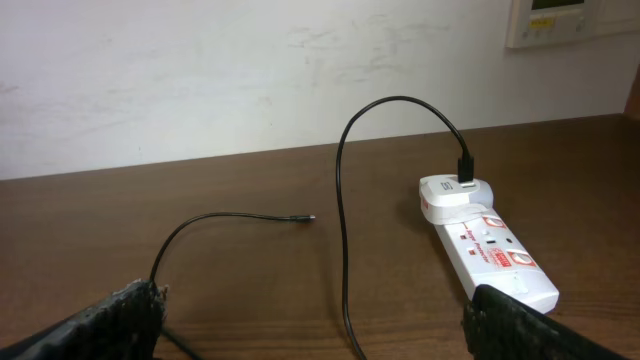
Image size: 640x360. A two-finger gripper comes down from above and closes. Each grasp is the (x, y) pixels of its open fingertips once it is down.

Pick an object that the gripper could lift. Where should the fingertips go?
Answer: [[440, 251], [522, 237]]

